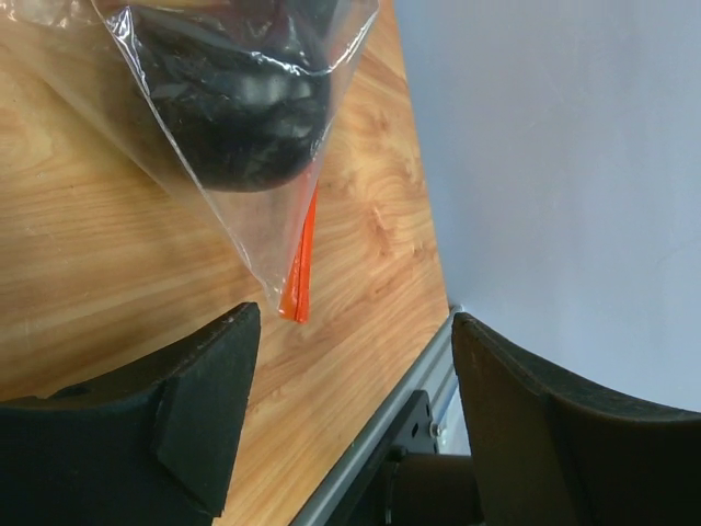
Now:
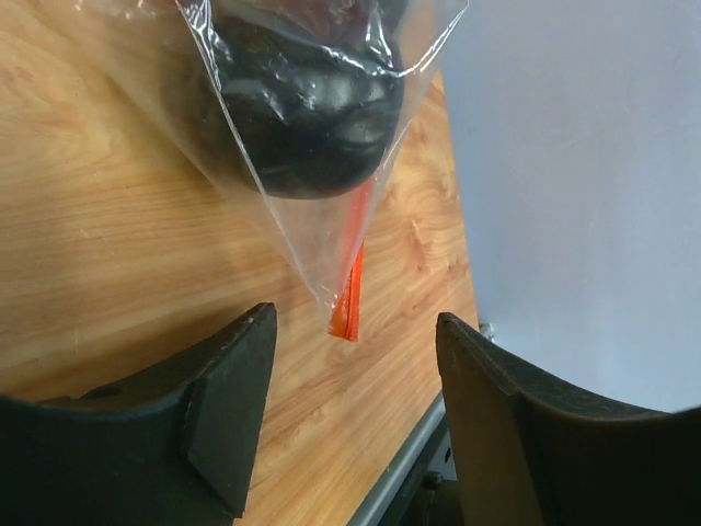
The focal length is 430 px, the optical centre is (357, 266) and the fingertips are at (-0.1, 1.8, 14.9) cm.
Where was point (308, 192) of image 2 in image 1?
[246, 185]
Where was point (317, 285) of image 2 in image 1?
[265, 272]
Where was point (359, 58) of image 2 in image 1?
[281, 60]
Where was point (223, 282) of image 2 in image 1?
[173, 273]
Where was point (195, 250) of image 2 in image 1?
[143, 243]
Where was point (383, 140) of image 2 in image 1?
[313, 135]
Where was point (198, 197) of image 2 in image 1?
[144, 194]
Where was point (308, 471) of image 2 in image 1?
[269, 447]
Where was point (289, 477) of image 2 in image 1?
[249, 452]
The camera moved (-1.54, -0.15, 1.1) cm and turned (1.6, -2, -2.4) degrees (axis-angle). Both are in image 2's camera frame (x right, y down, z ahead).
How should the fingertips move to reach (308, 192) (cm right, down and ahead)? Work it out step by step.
In image 1: (246, 185)
Lens distortion: small
Corrected for the turn = (246, 185) rotated by (-1.6, 2, 2.4) degrees = (266, 194)
Parallax in x = 266 − 308 = -42 px
Pixels from centre = 266 − 357 = -91 px
Depth = (focal length × move right − pixels from centre × move ahead) / parallax = (430 × (-1.54) − (-91) × 1.1) / (-42) = (-662.2 − (-100.1)) / (-42) = -562.1 / (-42) = 13.4 cm
Right of the camera = (x − centre x) × depth / focal length = (308 − 357) × 13.4 / 430 = -1.5 cm
Down from the camera = (y − centre y) × depth / focal length = (192 − 266) × 13.4 / 430 = -2.3 cm
From the fingertips = (right, down, depth) − fingertips = (-1.5, -2.3, 13.4) − (-0.1, 1.8, 14.9) = (-1.4, -4.1, -1.5) cm
Between the fingers? no
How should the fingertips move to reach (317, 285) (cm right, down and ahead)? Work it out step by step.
In image 1: (265, 272)
Lens distortion: small
Corrected for the turn = (265, 272) rotated by (-1.6, 2, 2.4) degrees = (280, 280)
Parallax in x = 280 − 317 = -37 px
Pixels from centre = 280 − 357 = -77 px
Depth = (focal length × move right − pixels from centre × move ahead) / parallax = (430 × (-1.54) − (-77) × 1.1) / (-37) = (-662.2 − (-84.7)) / (-37) = -577.5 / (-37) = 15.6 cm
Right of the camera = (x − centre x) × depth / focal length = (317 − 357) × 15.6 / 430 = -1.5 cm
Down from the camera = (y − centre y) × depth / focal length = (285 − 266) × 15.6 / 430 = 0.7 cm
From the fingertips = (right, down, depth) − fingertips = (-1.5, 0.7, 15.6) − (-0.1, 1.8, 14.9) = (-1.4, -1.1, 0.7) cm
Between the fingers? maybe
